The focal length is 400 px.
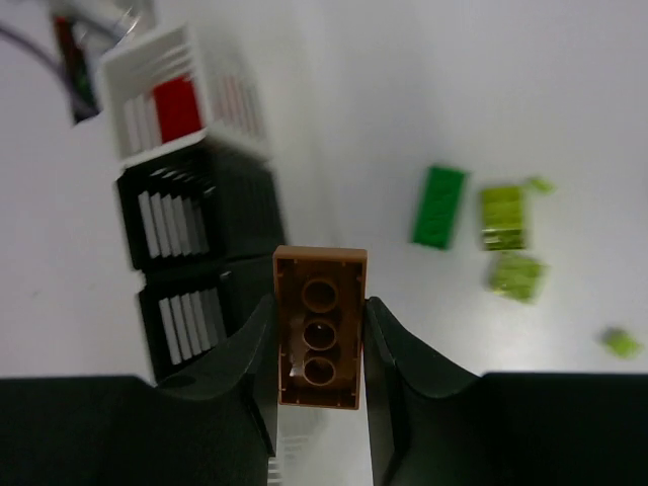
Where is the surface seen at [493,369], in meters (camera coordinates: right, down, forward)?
(0.128, 0.096, 0.313)

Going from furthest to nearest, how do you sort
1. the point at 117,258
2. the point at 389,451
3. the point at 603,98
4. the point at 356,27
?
1. the point at 117,258
2. the point at 356,27
3. the point at 603,98
4. the point at 389,451

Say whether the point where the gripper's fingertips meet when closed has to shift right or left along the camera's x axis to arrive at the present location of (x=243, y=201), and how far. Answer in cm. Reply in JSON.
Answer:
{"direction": "left", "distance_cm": 6.1}

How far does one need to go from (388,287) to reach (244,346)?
0.825 ft

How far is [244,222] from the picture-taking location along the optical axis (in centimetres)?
28.5

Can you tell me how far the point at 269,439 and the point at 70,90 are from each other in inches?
19.76

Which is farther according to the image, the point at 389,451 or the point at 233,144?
the point at 233,144

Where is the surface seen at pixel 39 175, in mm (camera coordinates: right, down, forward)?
(-327, -81, 442)

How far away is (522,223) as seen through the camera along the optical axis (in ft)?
0.941

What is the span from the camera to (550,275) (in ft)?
0.980

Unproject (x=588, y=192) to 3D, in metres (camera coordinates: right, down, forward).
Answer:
(0.189, -0.040, 0.289)

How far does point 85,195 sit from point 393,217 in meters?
0.329

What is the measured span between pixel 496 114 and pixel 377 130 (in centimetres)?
9.3

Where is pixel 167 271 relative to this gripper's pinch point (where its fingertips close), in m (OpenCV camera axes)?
(-0.113, -0.005, 0.133)

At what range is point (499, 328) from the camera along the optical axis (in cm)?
31.1

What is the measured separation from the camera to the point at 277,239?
0.335 m

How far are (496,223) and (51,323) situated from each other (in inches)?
18.66

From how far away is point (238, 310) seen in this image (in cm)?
25.8

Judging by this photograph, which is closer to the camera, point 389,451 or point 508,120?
point 389,451

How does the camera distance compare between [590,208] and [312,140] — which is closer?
[590,208]

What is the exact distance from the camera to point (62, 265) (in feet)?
1.431

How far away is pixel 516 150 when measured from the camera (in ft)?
0.991

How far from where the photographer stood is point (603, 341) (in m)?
0.290

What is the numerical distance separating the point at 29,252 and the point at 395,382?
1.700 feet

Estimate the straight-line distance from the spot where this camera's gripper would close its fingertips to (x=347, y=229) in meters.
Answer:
0.200

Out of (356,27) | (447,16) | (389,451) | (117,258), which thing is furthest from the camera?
(117,258)

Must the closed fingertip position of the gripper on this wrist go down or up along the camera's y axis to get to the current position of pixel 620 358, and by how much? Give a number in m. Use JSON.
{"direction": "down", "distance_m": 0.059}
